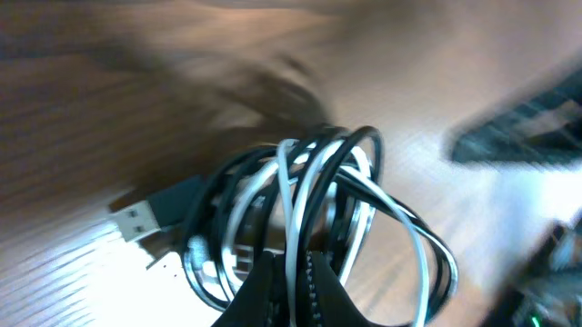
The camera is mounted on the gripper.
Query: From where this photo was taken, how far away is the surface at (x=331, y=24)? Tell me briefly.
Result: Depth: 147 mm.
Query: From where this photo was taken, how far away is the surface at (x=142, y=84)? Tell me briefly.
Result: Depth: 105 mm.
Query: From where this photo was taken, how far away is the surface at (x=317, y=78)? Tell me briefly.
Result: Depth: 149 mm.
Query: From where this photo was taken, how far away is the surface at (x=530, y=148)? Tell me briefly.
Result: Depth: 118 mm.
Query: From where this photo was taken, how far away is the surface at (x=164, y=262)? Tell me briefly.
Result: Depth: 121 mm.
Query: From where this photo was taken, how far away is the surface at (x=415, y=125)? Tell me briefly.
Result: Depth: 204 mm.
